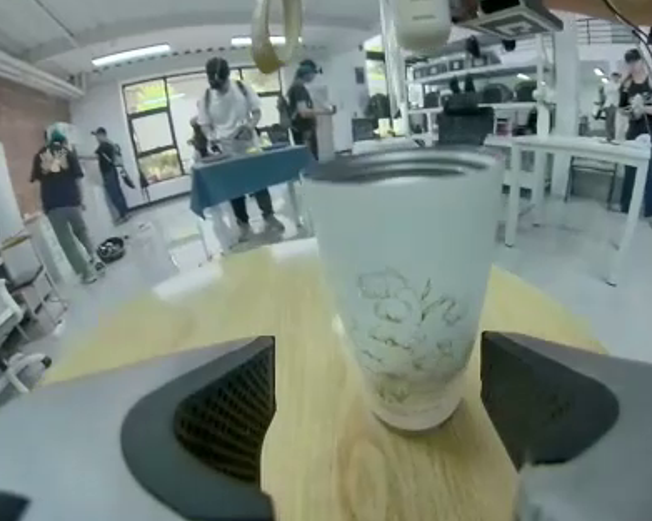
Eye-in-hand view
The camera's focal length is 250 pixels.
Operator: What's the depth of the spot at (235,15) in this frame? Use m. Tell me briefly.
Robot: The depth is 2.74 m.
Operator: How far are the spot at (566,172) and the spot at (205,111) from each other? Use m. Tell me briefly.
Robot: roughly 3.81 m
Operator: Which one is closer to the lens, the spot at (194,7) or the spot at (566,172), in this image? Tell me briefly.
Robot: I'd say the spot at (566,172).
